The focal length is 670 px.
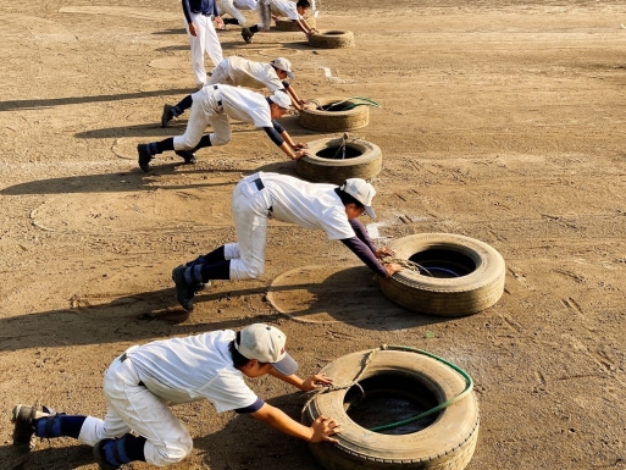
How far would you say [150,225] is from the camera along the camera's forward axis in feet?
32.2

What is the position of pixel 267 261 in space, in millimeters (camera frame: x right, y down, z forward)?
(-591, 353, 8840)

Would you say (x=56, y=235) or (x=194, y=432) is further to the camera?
(x=56, y=235)

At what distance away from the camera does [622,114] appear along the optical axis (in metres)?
13.7

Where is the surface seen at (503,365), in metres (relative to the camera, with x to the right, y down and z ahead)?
(1.95, 1.34, 6.78)

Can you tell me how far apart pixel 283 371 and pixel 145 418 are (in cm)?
110

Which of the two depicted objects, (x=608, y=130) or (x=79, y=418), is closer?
(x=79, y=418)

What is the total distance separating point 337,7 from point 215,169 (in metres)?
15.4

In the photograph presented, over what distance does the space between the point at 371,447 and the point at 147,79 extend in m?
13.5

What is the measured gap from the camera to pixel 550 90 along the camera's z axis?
595 inches

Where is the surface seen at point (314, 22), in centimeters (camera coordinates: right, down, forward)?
(5, -709, 2238)

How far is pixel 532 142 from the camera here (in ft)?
40.8

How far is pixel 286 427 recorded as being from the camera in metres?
5.08

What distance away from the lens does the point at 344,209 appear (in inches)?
284

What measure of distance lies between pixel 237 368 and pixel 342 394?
1215 millimetres

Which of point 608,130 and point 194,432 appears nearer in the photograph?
point 194,432

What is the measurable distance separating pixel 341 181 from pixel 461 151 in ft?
9.07

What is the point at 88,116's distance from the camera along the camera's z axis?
46.9 ft

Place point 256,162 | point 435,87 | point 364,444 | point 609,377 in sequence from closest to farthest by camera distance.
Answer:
point 364,444 < point 609,377 < point 256,162 < point 435,87

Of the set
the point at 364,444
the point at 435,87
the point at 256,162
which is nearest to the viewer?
the point at 364,444

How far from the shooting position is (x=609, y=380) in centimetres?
650

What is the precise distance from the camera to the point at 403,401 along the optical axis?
6444 millimetres

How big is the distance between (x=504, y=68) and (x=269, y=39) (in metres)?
7.62
